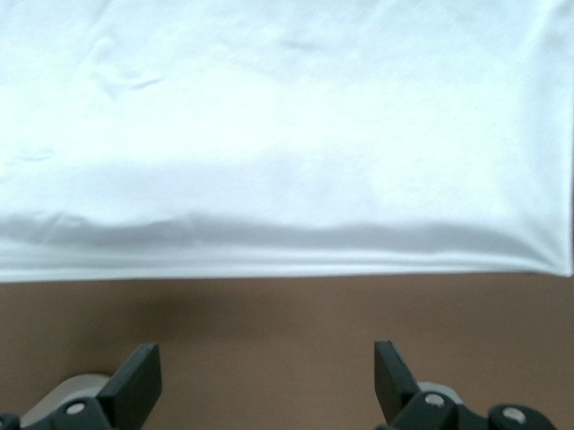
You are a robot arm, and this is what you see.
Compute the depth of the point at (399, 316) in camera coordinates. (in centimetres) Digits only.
34.6

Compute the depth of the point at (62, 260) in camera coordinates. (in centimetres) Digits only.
33.8

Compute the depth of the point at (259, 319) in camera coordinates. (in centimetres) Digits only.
34.7

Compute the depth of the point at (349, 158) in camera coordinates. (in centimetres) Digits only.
33.1

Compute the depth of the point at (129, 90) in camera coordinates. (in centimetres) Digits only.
32.8

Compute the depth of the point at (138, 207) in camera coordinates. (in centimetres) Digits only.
33.4

